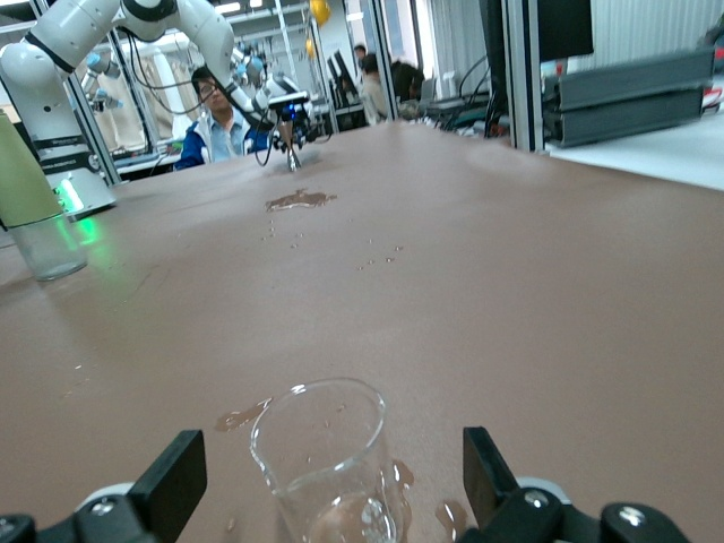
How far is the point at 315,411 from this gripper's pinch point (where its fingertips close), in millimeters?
96

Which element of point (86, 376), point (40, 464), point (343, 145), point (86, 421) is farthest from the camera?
point (343, 145)

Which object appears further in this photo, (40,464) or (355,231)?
(355,231)

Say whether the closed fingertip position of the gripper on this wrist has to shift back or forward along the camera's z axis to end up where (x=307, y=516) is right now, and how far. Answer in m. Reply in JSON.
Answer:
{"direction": "forward", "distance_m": 0.025}

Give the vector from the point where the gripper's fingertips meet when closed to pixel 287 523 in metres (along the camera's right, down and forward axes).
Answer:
(-0.023, 0.049, 0.026)

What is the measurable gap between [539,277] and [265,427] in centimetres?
23.5

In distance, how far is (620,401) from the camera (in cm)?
21.6

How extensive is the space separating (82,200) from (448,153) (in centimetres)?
90.3

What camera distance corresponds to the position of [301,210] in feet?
2.341

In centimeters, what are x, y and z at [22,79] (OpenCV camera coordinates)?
(-75.4, -42.6, 95.6)

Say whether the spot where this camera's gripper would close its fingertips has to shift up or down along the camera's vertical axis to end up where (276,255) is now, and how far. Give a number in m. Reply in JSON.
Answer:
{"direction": "up", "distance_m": 0.082}

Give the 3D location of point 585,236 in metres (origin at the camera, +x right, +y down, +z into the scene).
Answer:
(0.203, -0.033, 0.401)

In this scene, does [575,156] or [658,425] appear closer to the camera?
[658,425]

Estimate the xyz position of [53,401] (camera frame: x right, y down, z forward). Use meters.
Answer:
(-0.232, 0.096, 0.324)

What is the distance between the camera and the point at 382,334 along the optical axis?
12.56 inches

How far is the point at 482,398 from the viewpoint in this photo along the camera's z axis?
0.239 metres

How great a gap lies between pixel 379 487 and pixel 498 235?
31.2 centimetres

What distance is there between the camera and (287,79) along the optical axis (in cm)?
112.2

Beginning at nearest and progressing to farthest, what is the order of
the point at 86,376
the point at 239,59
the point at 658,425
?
the point at 658,425 → the point at 86,376 → the point at 239,59

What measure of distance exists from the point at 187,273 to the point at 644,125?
0.804 metres

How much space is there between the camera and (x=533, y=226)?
1.476ft

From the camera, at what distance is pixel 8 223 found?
587mm

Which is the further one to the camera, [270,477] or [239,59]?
[239,59]

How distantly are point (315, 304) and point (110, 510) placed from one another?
28.6 centimetres

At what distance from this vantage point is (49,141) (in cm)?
103.1

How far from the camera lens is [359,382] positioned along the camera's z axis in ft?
0.894

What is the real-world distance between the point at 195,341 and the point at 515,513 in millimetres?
323
